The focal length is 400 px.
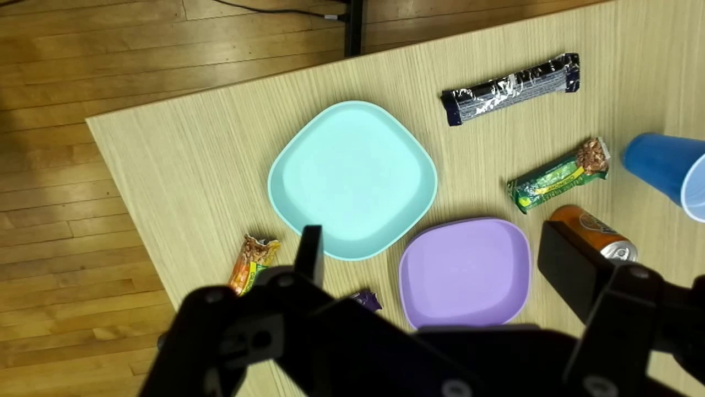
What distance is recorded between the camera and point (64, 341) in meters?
1.441

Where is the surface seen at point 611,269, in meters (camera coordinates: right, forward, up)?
(0.076, 0.119, -0.022)

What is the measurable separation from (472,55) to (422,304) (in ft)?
1.156

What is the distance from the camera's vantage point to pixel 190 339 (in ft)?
0.295

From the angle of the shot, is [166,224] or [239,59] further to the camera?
[239,59]

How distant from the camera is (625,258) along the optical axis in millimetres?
474

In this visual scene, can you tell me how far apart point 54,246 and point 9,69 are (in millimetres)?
550

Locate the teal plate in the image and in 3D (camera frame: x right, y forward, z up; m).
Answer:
(353, 182), at (-0.004, 0.520, 0.014)

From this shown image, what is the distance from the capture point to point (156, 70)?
1.128 metres

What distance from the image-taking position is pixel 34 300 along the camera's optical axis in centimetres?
136.9

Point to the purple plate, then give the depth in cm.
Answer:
(466, 273), 58.5 cm

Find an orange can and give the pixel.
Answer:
(591, 234)

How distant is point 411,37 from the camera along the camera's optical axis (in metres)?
1.149

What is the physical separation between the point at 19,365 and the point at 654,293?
77.96 inches

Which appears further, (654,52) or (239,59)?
(239,59)

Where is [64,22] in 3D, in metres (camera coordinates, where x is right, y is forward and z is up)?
(-0.771, 1.064, 0.454)

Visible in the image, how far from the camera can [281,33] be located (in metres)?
1.117

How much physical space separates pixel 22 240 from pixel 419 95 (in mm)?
1420

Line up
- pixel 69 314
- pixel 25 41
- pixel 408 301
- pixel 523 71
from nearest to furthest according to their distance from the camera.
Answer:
pixel 523 71
pixel 408 301
pixel 25 41
pixel 69 314

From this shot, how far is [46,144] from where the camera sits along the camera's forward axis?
1.178 m
